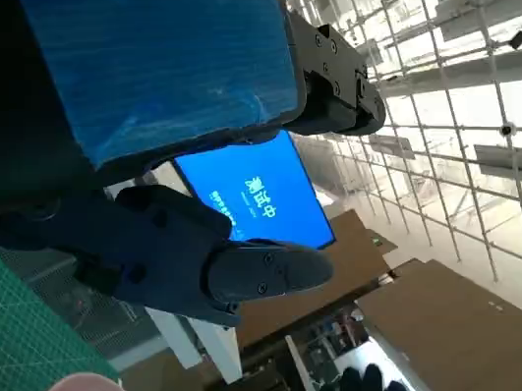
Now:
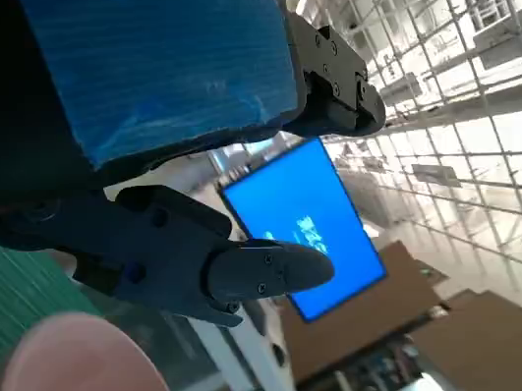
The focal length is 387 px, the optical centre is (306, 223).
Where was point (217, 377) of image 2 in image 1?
[159, 341]
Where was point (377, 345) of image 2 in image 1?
[327, 310]
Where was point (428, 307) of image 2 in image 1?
[377, 275]
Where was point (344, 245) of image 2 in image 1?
[294, 208]
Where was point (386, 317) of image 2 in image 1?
[336, 284]
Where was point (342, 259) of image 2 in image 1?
[291, 224]
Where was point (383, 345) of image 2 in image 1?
[332, 310]
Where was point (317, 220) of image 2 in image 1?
[267, 182]
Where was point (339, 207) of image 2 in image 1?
[290, 170]
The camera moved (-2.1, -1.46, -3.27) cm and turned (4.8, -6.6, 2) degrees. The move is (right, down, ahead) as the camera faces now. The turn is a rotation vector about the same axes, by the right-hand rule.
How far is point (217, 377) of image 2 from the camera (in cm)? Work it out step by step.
In image 1: (159, 341)
Lens distortion: small
Without the rotation = (159, 341) rotated by (-4.8, 6.6, -2) degrees = (209, 377)
Disparity in x = 209 − 217 = -8 px, too small to triangulate
Depth ≈ 145.5 cm
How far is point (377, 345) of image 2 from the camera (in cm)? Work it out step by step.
In image 1: (327, 310)
Lens distortion: small
Without the rotation = (327, 310) rotated by (-4.8, 6.6, -2) degrees = (377, 345)
Disparity in x = 377 − 377 = 0 px, too small to triangulate
Depth ≈ 386.0 cm
